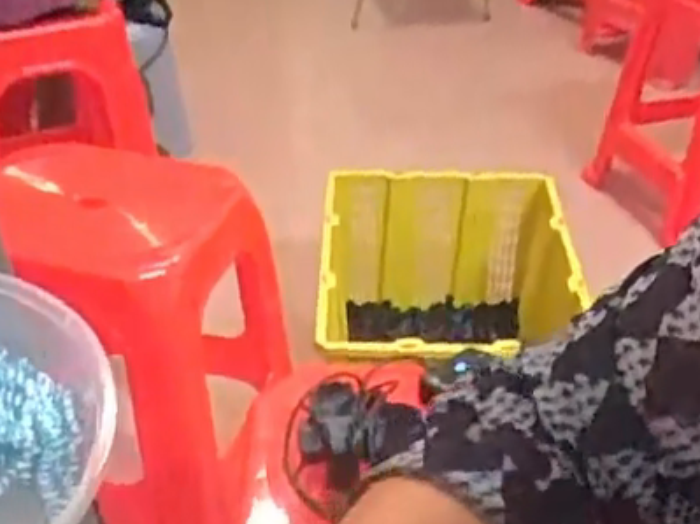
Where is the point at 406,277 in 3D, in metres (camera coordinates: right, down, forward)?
(0.088, 0.030, 1.761)

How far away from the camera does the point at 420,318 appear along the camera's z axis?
1745 mm

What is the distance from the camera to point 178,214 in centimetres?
113.1

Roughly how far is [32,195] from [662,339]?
0.971 metres

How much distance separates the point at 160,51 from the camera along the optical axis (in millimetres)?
2343

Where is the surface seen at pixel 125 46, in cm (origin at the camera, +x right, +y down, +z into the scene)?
(-43.9, -41.2, 204.5)

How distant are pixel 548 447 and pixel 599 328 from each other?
4.0cm

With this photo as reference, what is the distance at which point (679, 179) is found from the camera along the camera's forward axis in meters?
2.007

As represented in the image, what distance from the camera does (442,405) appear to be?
0.349 meters

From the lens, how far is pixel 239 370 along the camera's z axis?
1.310 m

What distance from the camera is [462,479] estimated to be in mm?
307

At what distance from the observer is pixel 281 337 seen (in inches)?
50.32

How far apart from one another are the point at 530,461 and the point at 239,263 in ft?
2.804

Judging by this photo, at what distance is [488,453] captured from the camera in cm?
32.2

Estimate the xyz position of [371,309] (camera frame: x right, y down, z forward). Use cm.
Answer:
(3.0, 8.2, 174.1)
